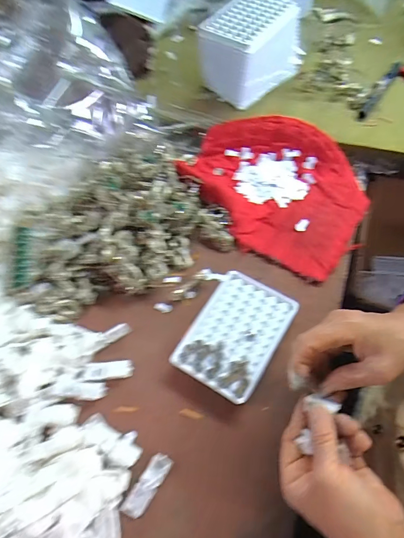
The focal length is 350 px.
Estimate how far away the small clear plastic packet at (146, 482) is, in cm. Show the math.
Edge pixels: (166, 455), (127, 516)
True span ≈ 7.3 cm
Span in the image = √((166 - 127)² + (516 - 455)²) = 72 px
Depth = focal length · true span / span in the image = 350 · 7.3 / 72 = 35.5 cm
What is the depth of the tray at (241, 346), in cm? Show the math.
Edge pixels: (266, 285), (205, 386)
True span ≈ 13.9 cm
Span in the image = √((266 - 205)² + (386 - 285)²) = 118 px
Depth = focal length · true span / span in the image = 350 · 13.9 / 118 = 41.2 cm
